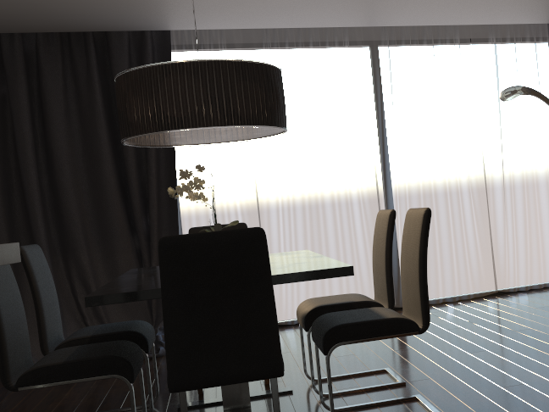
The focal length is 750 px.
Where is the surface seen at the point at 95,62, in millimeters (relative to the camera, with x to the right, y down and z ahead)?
(-1374, -1122, 6156)

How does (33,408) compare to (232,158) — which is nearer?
(33,408)

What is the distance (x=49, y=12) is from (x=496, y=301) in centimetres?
431

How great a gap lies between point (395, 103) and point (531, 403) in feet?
13.0

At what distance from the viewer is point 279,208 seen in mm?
6555

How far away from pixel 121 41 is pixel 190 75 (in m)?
2.98

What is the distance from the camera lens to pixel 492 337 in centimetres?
498

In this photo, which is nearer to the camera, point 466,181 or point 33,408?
point 33,408

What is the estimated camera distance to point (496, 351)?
14.9 ft

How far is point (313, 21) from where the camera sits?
6.02 meters

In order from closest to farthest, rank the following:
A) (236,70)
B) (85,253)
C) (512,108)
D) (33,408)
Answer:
(236,70) < (33,408) < (85,253) < (512,108)

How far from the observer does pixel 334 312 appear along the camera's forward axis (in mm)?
3687

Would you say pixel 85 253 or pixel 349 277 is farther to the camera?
pixel 349 277

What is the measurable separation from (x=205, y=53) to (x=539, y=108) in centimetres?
321

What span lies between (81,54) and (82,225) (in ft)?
4.38

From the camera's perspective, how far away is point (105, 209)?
619cm

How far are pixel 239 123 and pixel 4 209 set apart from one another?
316 cm

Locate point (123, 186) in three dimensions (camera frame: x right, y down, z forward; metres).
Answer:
(-1.20, -0.15, 6.34)

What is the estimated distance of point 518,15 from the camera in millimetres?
6197

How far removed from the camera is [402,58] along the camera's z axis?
6870 mm

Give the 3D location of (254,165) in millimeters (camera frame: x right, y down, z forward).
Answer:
(-162, -348, 6571)

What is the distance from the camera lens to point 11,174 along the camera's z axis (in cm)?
611

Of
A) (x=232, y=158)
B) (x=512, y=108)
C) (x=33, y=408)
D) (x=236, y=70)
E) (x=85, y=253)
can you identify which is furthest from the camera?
(x=512, y=108)
